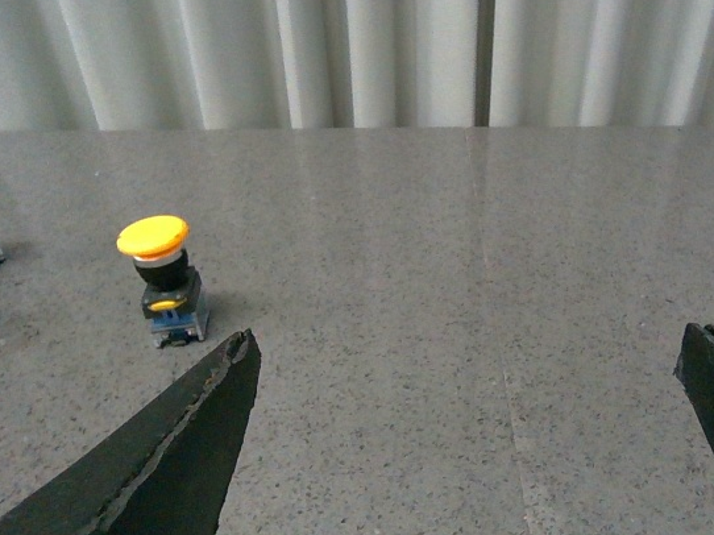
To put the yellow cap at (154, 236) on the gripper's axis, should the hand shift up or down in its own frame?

Down

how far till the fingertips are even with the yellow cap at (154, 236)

Roughly 18.0 cm

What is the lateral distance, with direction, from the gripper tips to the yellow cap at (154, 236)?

Left by 15.6 cm

